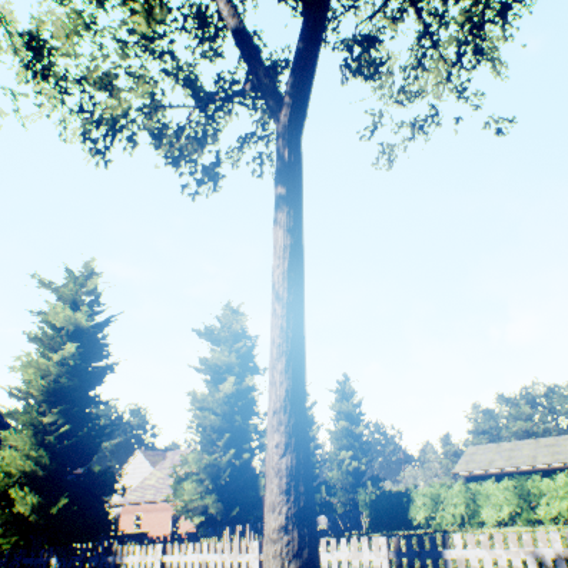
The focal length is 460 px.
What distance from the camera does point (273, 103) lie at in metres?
8.88

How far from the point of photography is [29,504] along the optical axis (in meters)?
15.9

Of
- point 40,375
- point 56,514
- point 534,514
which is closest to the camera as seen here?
point 56,514

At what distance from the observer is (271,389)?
678 cm

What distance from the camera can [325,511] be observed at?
28.8m

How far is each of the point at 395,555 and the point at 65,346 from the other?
15.6 metres

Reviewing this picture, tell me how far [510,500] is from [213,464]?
18.5 meters

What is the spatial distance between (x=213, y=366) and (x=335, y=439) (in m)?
15.5

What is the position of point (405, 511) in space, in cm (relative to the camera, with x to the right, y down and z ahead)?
(855, 1595, 3010)

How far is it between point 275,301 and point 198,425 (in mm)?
20561

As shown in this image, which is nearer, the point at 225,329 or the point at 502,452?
the point at 225,329

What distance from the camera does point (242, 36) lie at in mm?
9668

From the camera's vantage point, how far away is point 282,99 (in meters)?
8.97

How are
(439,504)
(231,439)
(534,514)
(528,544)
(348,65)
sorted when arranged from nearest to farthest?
1. (528,544)
2. (348,65)
3. (231,439)
4. (534,514)
5. (439,504)

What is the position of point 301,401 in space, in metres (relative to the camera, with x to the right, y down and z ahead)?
(0.28, 1.75, 6.66)

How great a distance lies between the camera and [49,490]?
17401 mm

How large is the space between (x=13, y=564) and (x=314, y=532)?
998 centimetres

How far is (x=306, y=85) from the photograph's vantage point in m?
8.72

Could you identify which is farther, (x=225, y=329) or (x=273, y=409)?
(x=225, y=329)

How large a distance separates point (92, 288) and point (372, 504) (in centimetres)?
2407

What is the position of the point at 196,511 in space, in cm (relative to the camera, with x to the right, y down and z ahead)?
(-431, 1164, 2325)

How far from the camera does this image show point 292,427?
6.42 meters

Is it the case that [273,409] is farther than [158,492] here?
No
